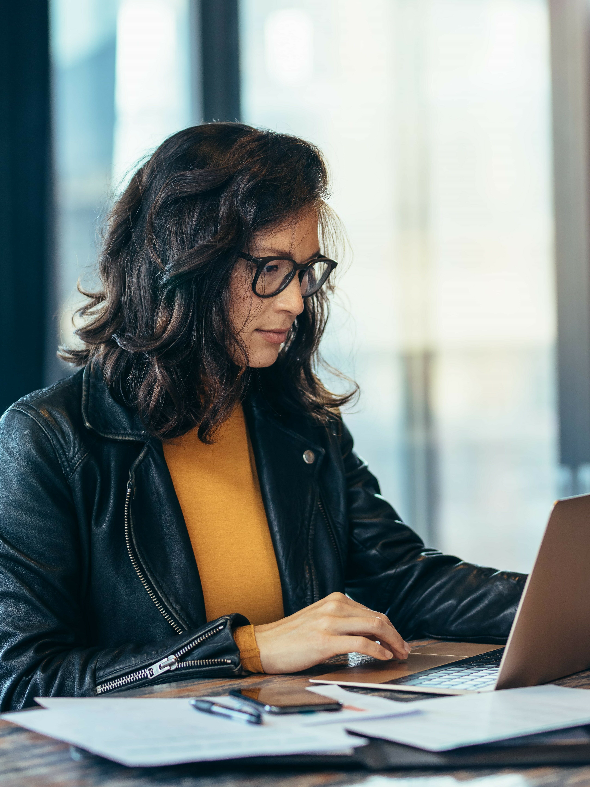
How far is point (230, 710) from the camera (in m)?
1.765
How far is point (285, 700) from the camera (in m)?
1.834
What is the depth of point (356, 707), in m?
1.790
